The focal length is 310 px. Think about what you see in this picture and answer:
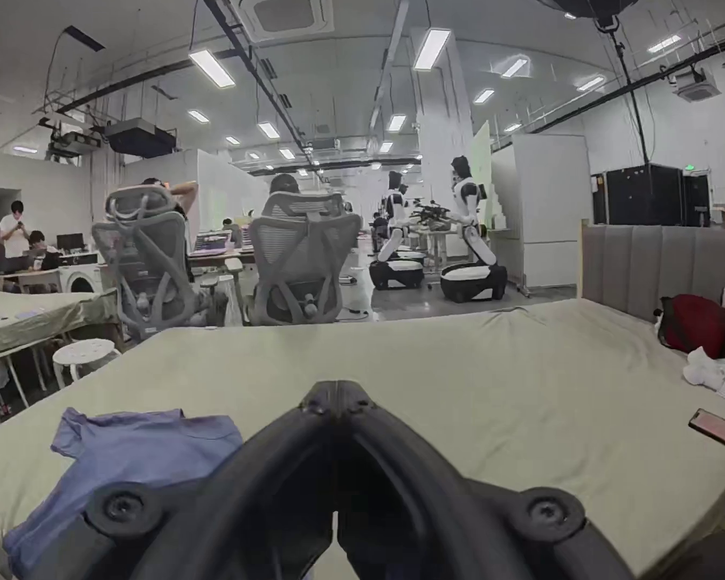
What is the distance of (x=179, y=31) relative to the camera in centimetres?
344.6

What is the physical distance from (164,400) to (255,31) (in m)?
3.754

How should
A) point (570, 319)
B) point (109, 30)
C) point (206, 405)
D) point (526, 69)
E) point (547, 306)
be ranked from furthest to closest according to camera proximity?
point (526, 69) > point (109, 30) > point (547, 306) > point (570, 319) > point (206, 405)

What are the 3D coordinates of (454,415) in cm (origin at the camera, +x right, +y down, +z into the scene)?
(19.8, 27.1, 61.6)

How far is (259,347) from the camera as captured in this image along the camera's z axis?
1.039m

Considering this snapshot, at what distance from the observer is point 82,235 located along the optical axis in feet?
15.815

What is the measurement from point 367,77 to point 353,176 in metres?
2.615

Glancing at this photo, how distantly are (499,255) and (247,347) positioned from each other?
353.6 centimetres

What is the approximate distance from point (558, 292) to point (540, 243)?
58.2 cm

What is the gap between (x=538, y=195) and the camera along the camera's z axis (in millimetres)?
2940

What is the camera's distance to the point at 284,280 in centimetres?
137.2

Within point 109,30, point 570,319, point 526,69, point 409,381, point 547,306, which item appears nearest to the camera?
point 409,381

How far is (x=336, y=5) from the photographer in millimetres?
3853

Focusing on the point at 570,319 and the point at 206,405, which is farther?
the point at 570,319

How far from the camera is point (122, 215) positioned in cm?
108.5

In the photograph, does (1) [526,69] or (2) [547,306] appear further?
(1) [526,69]

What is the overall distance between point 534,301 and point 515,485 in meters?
2.908

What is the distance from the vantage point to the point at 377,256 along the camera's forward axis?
13.176 feet

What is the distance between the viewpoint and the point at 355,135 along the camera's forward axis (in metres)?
7.760

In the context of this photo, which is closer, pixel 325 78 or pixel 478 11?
pixel 478 11

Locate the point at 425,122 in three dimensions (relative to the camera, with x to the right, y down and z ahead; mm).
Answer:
(1356, -3400, 5622)

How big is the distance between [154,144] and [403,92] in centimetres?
596.4

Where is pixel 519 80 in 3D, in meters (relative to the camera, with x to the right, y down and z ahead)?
(4.118, -5.059, 5.859)
